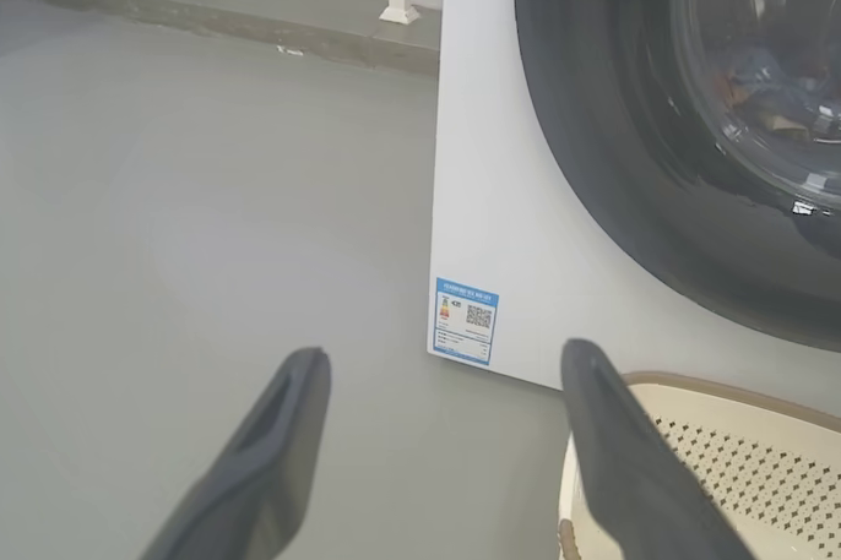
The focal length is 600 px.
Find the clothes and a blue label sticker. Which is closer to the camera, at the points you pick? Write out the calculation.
Clothes: at (807, 88), depth: about 44.1 cm
Blue label sticker: at (466, 322), depth: about 62.4 cm
Depths: 44.1 < 62.4
Closer to the camera: clothes
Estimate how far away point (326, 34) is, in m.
1.264
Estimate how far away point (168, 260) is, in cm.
79.5
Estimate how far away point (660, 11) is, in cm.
40.1
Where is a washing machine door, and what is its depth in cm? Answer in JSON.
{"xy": [609, 130], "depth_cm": 41.9}
